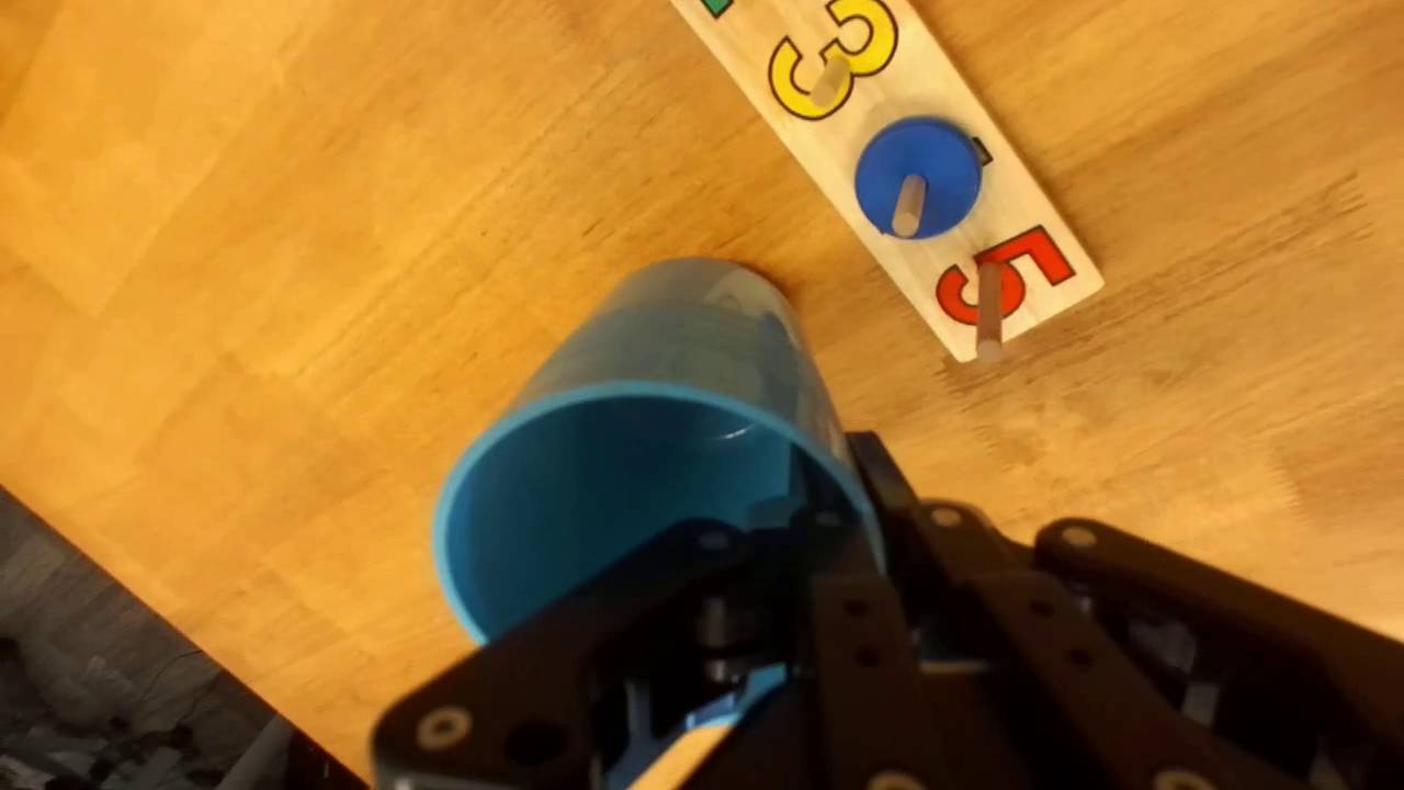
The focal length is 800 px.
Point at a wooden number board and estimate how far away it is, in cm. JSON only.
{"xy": [1009, 205], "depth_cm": 25.3}
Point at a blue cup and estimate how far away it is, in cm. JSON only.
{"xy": [680, 346], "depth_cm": 14.0}
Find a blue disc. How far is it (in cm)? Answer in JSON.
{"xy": [920, 176], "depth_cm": 24.4}
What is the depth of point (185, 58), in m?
0.320
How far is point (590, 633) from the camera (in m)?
0.098
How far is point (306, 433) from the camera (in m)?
0.427
